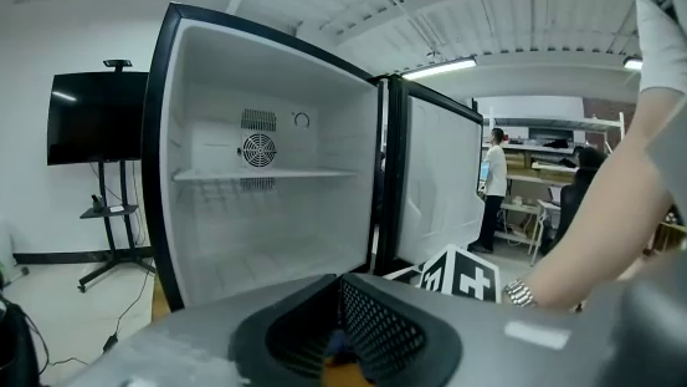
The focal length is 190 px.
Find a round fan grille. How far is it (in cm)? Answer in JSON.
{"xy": [257, 148], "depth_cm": 43.0}
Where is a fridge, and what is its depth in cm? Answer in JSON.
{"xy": [266, 184], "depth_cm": 47.0}
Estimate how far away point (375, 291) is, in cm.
8.1
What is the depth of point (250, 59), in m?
0.259
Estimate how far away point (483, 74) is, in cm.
238.6
